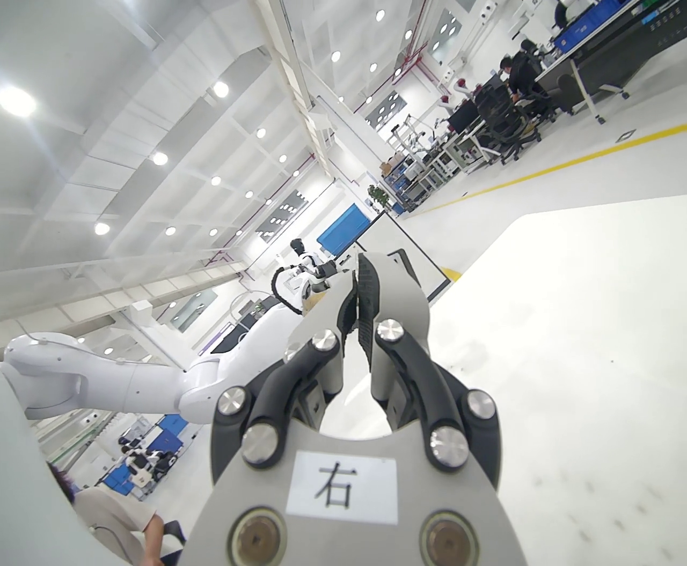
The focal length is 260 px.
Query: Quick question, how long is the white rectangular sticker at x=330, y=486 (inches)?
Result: About 1.0 in, I think.
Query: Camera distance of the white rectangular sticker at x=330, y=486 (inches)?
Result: Roughly 2.2 in from the viewpoint.
